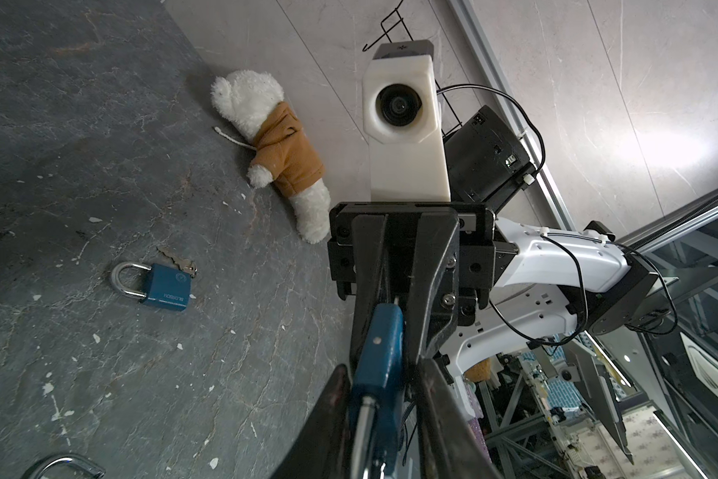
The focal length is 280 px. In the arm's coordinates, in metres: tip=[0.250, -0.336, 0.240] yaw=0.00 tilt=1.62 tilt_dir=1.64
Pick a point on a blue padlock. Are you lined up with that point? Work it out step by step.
Blue padlock: pixel (167, 284)
Where the gripper would land if it went straight down: below the image
Gap right in the image ~ -0.068 m
Gap up in the image ~ 0.162 m
Image right, in the arm's axes = (cos(yaw), sin(yaw)) = (cos(0.00), sin(0.00)) = (1.000, 0.000)
Image up, in the arm's axes = (-sin(yaw), cos(yaw)) = (0.000, 1.000)
Move = gap right * image right + gap up * image up = -0.068 * (1.000, 0.000) + 0.162 * (0.000, 1.000) = (-0.068, 0.162) m
Goal = tip + move = (0.250, -0.336) + (-0.068, 0.162) = (0.182, -0.174) m
Distance to move = sqrt((-0.068)**2 + 0.162**2) = 0.176 m
Lined up (within 0.02 m)? 0.176 >= 0.02, so no
